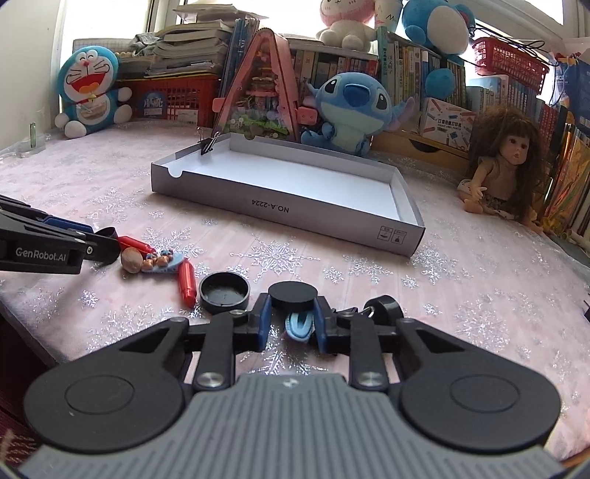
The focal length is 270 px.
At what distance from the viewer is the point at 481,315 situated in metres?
0.197

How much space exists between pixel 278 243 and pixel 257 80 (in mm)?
396

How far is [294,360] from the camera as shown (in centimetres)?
14.8

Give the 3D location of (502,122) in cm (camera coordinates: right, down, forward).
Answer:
(40.2, -21.4, 37.7)

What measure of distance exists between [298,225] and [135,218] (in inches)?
6.57

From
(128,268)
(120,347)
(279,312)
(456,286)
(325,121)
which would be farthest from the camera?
(325,121)

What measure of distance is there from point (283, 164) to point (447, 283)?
0.312 meters

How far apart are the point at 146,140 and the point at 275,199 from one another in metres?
0.390

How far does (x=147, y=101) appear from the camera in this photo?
0.617 m

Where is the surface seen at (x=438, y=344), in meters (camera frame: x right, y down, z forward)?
(0.046, 0.034, 0.071)

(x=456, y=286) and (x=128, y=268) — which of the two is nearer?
(x=128, y=268)

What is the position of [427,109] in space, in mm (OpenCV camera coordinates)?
(303, -279, 514)

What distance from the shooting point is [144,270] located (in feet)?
0.600

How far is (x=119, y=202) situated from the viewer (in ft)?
0.877

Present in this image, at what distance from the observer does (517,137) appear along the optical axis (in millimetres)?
372

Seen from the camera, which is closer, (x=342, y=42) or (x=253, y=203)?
(x=253, y=203)

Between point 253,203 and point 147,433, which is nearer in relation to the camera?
point 147,433

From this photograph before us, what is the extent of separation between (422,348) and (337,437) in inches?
1.59

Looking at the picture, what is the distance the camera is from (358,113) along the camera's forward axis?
1.479 ft

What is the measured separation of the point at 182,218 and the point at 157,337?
0.653 feet

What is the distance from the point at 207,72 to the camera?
53.4 cm

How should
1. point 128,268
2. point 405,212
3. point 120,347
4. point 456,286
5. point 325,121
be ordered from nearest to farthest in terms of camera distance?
point 120,347
point 128,268
point 456,286
point 405,212
point 325,121

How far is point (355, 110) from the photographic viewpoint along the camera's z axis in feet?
1.471
